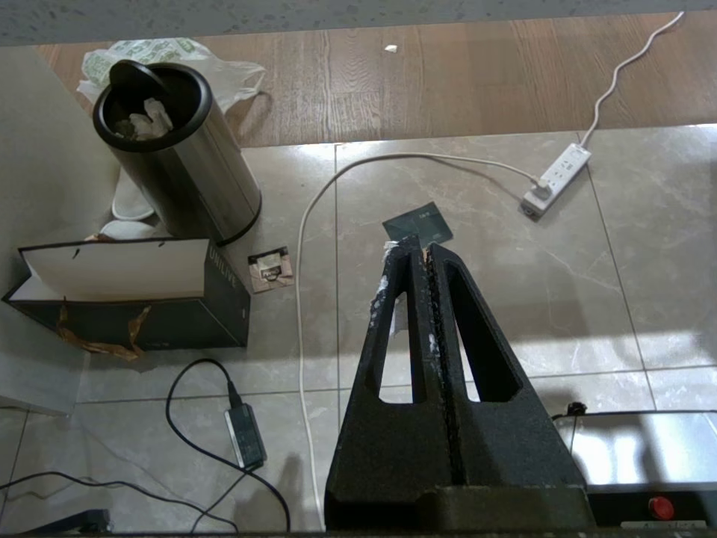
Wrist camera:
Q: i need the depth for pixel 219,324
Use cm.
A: 92 cm
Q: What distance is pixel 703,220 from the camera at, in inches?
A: 42 in
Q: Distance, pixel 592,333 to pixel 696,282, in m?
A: 0.27 m
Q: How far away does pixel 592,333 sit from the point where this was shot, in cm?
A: 95 cm
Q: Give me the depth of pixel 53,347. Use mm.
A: 992 mm
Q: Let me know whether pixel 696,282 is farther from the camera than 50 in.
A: nope
